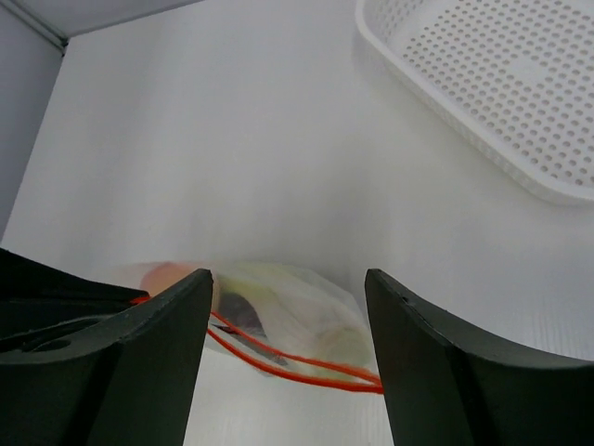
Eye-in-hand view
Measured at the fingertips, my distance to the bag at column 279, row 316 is 27.1 cm.
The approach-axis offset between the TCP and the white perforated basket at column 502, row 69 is 31.3 cm.
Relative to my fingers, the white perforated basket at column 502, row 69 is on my right.
